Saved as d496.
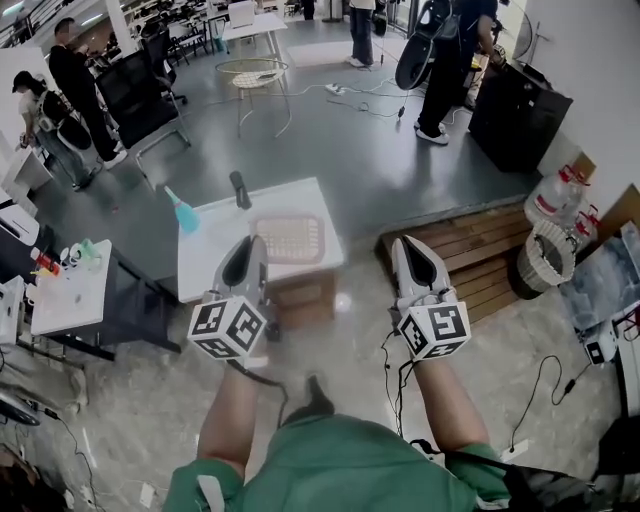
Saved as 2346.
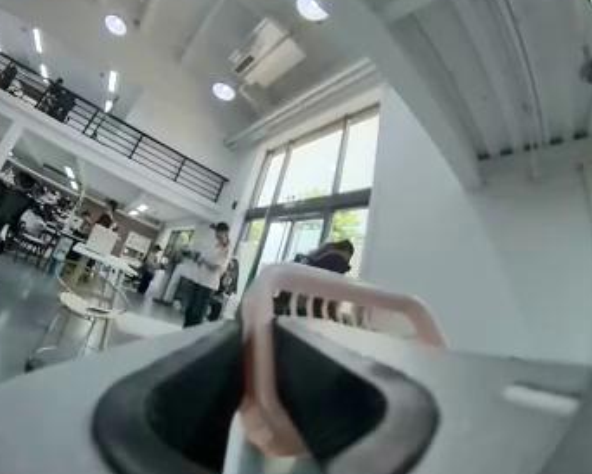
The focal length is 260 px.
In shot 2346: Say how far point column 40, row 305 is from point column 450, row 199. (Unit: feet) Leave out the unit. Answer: 13.8
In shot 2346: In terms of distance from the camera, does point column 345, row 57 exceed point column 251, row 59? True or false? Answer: True.
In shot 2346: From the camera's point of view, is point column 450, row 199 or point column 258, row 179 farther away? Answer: point column 258, row 179
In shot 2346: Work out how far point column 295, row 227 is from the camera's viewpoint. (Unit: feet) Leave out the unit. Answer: 15.5
